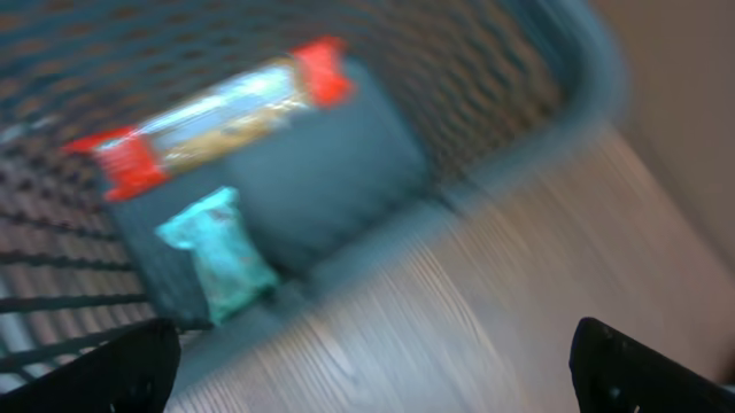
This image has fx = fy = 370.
[request] How much more forward travel do the fingers need to be level with the teal pouch at <204, 231>?
[reply] 10.6 inches
[request] What is the lateral distance, with direction, from the gripper tips to the teal pouch at <204, 231>?
[reply] 6.8 inches left
